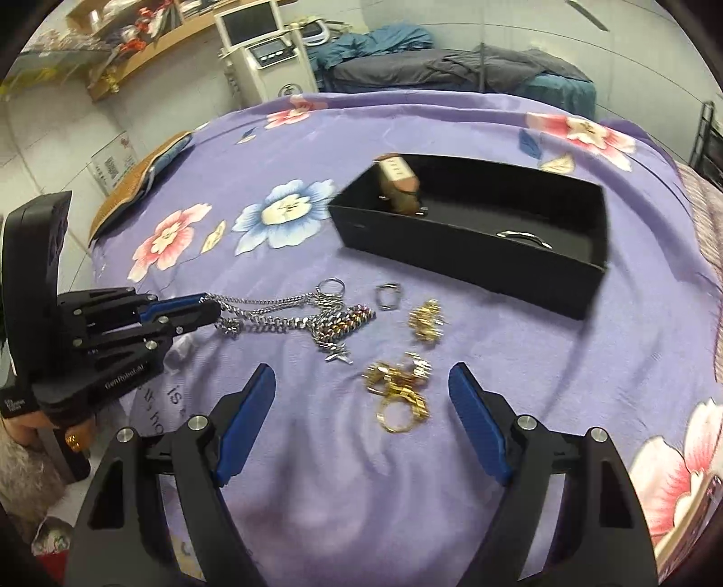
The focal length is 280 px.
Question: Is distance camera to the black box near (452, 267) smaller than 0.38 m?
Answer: yep

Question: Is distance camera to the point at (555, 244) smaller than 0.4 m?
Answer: yep

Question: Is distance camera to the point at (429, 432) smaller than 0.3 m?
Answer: yep

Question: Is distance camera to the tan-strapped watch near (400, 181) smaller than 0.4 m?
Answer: yep

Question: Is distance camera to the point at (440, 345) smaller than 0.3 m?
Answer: yep

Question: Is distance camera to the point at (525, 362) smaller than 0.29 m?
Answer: yep

